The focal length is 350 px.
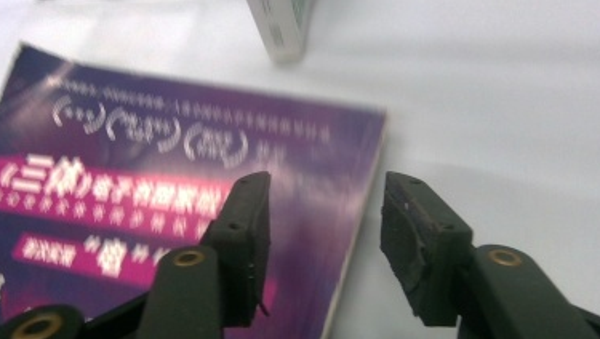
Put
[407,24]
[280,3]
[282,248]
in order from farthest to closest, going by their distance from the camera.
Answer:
[407,24]
[280,3]
[282,248]

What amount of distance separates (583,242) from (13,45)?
0.338 m

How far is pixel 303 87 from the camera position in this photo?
160 millimetres

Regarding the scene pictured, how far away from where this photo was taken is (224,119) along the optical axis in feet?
0.465

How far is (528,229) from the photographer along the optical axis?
11.2 centimetres

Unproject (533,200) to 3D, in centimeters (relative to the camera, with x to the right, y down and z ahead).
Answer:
(7.7, 1.0, 11.5)

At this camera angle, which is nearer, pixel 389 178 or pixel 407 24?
pixel 389 178

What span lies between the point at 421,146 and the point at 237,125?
0.072m

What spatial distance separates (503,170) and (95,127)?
169 mm

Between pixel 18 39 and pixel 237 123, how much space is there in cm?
21.7

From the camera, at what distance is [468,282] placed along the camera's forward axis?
0.065 meters

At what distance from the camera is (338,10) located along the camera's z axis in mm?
173

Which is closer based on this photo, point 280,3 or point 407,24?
point 280,3

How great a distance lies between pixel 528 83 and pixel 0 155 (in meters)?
0.233

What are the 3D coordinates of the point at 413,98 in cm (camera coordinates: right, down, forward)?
(4.6, -2.9, 14.3)

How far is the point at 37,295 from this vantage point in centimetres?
13.0

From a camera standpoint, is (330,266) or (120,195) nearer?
(330,266)

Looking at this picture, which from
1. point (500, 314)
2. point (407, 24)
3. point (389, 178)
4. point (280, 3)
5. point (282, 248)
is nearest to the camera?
point (500, 314)

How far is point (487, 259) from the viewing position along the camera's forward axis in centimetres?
6.5

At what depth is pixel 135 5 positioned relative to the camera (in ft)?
0.725

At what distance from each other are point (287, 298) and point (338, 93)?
89 millimetres

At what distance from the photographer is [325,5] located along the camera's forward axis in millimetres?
176

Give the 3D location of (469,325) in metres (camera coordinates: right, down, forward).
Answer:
(0.032, 0.029, 0.065)
